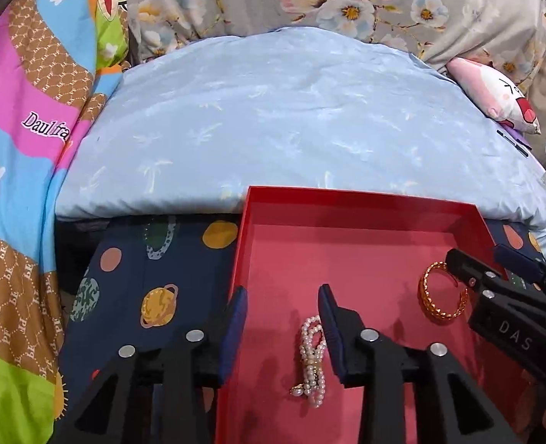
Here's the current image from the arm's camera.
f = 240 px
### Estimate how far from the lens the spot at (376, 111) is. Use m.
Its depth is about 0.327 m.

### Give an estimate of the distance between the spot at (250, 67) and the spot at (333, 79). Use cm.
About 19.0 cm.

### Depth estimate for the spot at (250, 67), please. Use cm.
45.5 cm.

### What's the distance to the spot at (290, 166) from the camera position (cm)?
Its depth is about 22.9 cm.

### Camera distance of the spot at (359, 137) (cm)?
The depth is 27.0 cm.

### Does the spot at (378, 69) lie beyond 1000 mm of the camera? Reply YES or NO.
NO.

